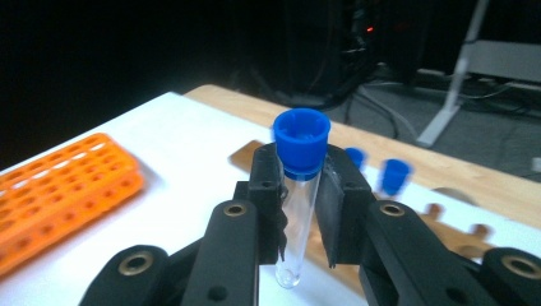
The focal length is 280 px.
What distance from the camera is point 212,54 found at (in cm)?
151.8

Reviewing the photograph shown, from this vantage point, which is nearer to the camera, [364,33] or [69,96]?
[69,96]

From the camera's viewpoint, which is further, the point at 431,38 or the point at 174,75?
the point at 431,38

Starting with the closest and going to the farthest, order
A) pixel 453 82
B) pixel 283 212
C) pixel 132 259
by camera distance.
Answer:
pixel 132 259
pixel 283 212
pixel 453 82

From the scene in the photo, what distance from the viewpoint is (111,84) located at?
100.6cm

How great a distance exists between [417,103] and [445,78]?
430mm

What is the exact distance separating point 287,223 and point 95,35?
3.590ft

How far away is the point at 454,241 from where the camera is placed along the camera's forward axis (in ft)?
0.548

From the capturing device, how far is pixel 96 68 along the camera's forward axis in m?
0.943

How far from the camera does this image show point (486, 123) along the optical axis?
142.0cm

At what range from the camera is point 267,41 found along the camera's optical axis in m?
1.527

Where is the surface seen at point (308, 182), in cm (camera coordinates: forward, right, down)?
(7.8, 1.1, 0.9)

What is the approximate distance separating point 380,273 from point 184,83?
1.419 metres

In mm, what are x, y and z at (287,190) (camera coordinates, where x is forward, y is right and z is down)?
(80, 5, 11)

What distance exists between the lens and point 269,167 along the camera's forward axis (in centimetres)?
8.0

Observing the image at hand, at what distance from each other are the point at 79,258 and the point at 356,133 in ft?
1.310

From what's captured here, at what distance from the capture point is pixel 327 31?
1416 millimetres

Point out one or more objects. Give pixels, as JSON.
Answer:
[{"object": "clear blue-capped test tube", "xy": [297, 191]}]
